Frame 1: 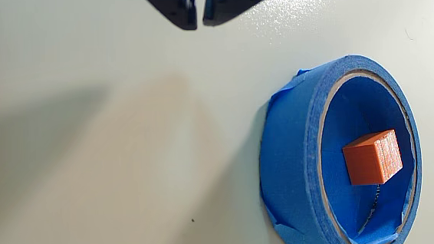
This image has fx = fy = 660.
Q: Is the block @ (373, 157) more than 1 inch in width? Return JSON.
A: {"estimate": false}
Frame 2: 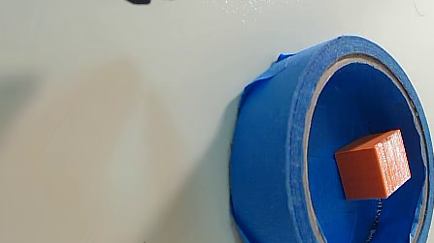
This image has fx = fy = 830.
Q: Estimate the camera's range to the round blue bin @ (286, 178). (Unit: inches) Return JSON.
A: {"estimate_in": 6.2}
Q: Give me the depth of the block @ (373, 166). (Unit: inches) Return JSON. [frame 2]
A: {"estimate_in": 7.0}
